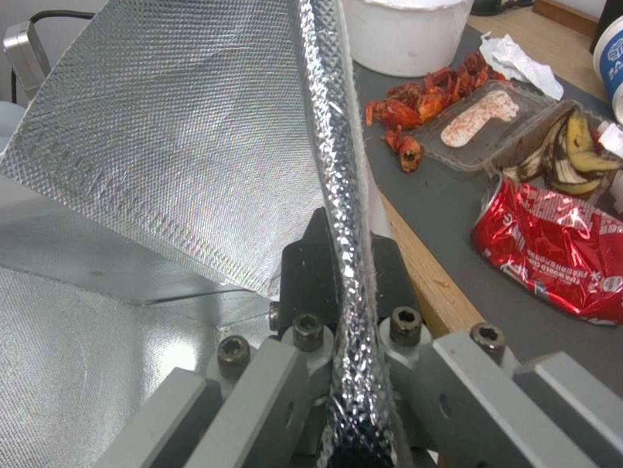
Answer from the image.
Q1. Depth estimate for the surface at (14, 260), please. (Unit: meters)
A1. About 0.215 m.

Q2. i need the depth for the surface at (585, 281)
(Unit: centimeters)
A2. That's 31.3 cm.

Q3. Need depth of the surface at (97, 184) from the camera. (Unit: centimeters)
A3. The surface at (97, 184) sits about 14.6 cm away.

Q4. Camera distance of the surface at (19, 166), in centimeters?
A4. About 13.2 cm from the camera.

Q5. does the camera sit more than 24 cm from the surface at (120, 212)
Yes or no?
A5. no

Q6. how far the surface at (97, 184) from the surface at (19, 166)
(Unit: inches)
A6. About 1.0 in.

